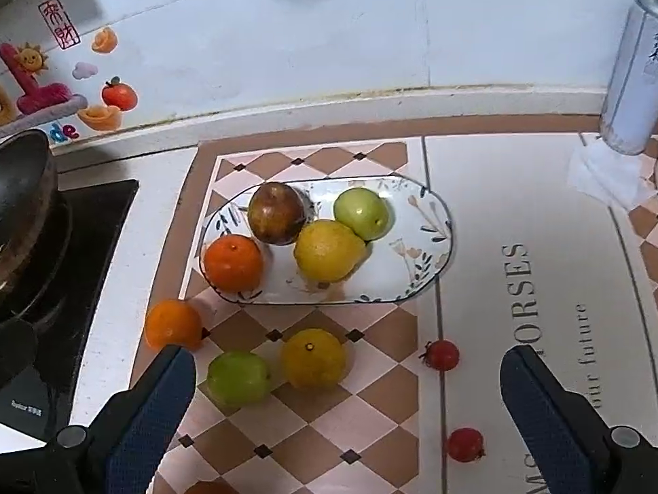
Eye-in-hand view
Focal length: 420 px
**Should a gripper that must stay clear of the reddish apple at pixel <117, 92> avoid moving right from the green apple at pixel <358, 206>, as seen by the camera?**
no

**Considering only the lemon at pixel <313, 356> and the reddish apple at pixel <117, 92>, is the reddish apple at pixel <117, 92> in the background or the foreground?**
the background

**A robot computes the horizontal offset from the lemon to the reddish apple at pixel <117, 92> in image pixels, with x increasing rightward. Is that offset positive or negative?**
negative

